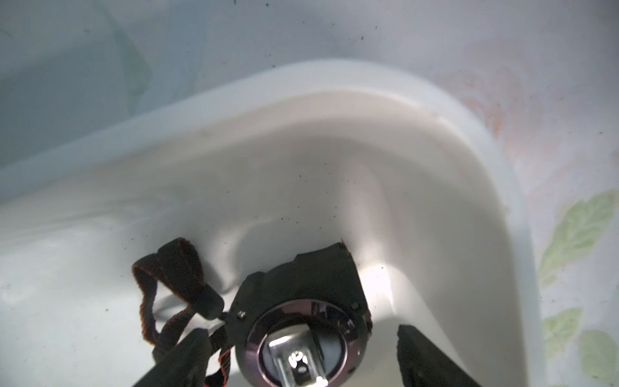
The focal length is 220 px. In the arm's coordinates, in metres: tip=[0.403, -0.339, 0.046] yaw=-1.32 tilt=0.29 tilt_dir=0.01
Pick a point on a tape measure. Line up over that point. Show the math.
Tape measure: pixel (301, 301)
Where the gripper would land: (302, 330)
Error right in the image ≈ -0.001 m
Error up in the image ≈ 0.015 m
Image right, in the arm's axes = (cos(yaw), sin(yaw)) = (cos(-1.32), sin(-1.32)) = (0.248, -0.969)
Image up, in the arm's axes = (-sin(yaw), cos(yaw)) = (0.969, 0.248)
Move = error right · image right + error up · image up = -0.001 · (0.248, -0.969) + 0.015 · (0.969, 0.248) = (0.014, 0.005) m
Goal = tip + move = (0.403, -0.339) + (0.014, 0.005) = (0.417, -0.334) m
Distance to move = √(0.014² + 0.005²) = 0.015 m
Lined up already (within 0.02 m)? 0.015 < 0.02, so yes
